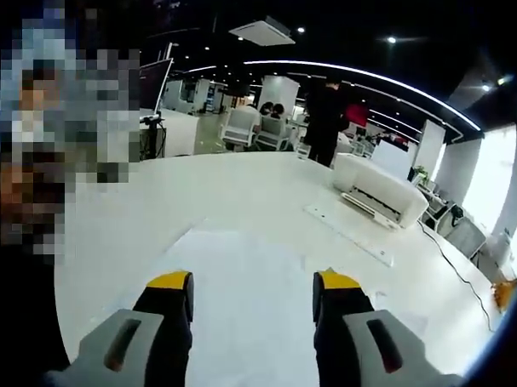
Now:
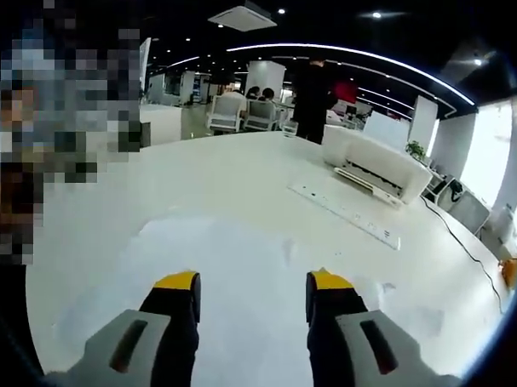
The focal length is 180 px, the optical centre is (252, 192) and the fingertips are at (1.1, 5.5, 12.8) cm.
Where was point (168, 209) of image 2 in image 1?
[193, 221]
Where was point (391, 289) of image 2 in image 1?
[382, 296]
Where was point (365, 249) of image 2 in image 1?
[363, 264]
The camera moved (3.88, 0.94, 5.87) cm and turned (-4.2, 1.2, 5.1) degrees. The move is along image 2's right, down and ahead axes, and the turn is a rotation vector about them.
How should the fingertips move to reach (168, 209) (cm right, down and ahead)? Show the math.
In image 1: (193, 221)
Lens distortion: too large to triangulate
Depth ≈ 28.1 cm
Right of the camera ≈ -14.4 cm
Down from the camera ≈ 2.9 cm
Offset = (right, down, depth) − fingertips = (-14.4, 2.9, 28.1) − (1.1, 5.5, 12.8) = (-15.5, -2.6, 15.3) cm
Would closing now pinch that exact spot? no
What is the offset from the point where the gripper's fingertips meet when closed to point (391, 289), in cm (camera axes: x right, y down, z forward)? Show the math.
In image 1: (382, 296)
Lens distortion: too large to triangulate
Depth ≈ 17.8 cm
Right of the camera ≈ 20.8 cm
Down from the camera ≈ 14.5 cm
Offset = (right, down, depth) − fingertips = (20.8, 14.5, 17.8) − (1.1, 5.5, 12.8) = (19.7, 9.0, 5.0) cm
Would closing now pinch that exact spot? no
